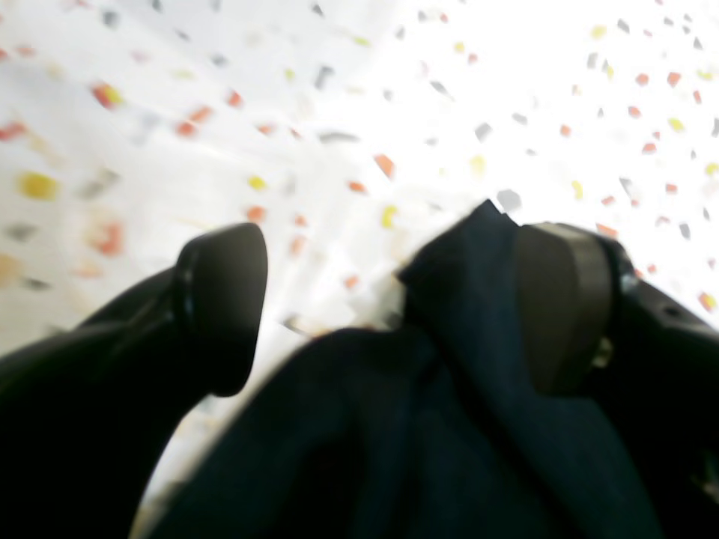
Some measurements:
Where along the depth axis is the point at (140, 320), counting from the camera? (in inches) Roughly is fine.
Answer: 3 in
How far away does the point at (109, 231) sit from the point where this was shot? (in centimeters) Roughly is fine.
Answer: 17 cm
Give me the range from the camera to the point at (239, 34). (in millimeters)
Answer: 197 mm
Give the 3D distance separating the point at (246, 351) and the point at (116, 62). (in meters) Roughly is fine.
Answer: 0.16 m
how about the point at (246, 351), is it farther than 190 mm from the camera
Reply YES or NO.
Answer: NO
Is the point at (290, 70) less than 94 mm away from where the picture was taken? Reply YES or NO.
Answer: NO
